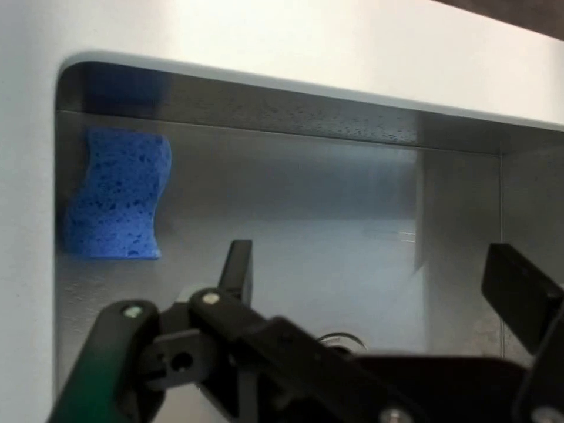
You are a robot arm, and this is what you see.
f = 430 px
Is distance camera to the spot at pixel (149, 114) smaller than 21 cm? Yes or no?
No.

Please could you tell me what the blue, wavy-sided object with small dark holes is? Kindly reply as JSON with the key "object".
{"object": "sponge"}

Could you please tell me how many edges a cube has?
Twelve edges.

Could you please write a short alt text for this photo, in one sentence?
A black robotic gripper reaches over a metal sink with a blue sponge in it.

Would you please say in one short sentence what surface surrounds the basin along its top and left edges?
A white countertop surrounds the basin along its top and left edges.

